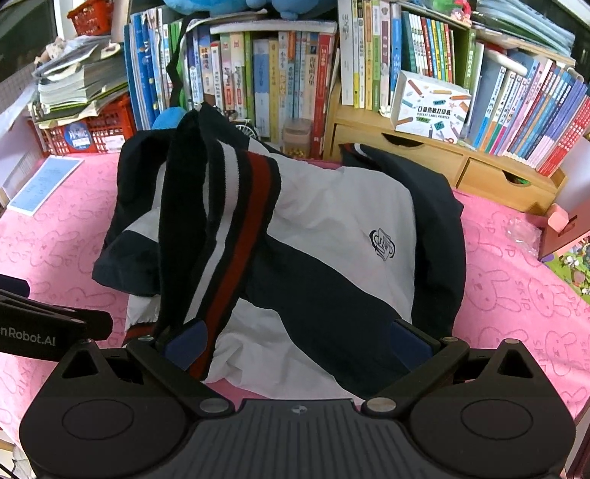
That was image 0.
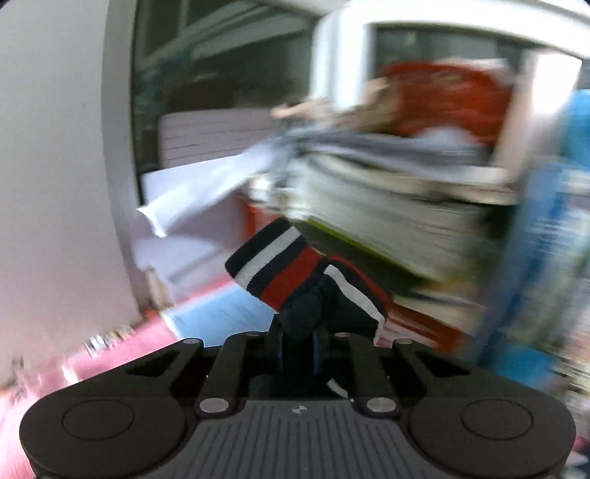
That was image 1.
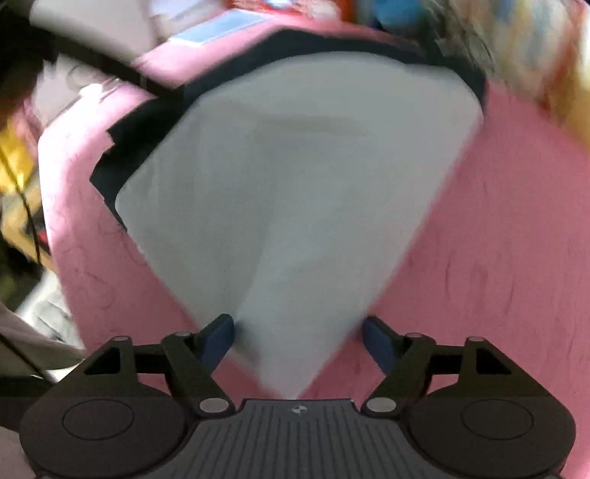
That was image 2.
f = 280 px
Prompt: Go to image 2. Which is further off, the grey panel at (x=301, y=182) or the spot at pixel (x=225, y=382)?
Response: grey panel at (x=301, y=182)

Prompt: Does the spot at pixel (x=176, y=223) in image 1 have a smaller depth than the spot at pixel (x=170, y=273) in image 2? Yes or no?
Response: No.

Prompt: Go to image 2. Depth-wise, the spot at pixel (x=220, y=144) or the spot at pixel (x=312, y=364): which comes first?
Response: spot at pixel (x=312, y=364)

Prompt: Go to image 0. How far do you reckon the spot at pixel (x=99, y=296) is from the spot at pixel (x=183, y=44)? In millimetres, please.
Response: 392

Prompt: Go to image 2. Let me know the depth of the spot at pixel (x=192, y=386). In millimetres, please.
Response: 62

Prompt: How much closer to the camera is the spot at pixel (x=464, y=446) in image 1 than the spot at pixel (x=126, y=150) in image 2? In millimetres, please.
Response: 165

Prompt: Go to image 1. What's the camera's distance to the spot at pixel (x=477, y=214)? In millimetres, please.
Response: 208

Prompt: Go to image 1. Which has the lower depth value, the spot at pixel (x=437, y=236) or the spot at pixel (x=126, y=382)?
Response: spot at pixel (x=126, y=382)

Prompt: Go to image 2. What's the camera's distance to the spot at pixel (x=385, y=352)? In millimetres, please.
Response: 105

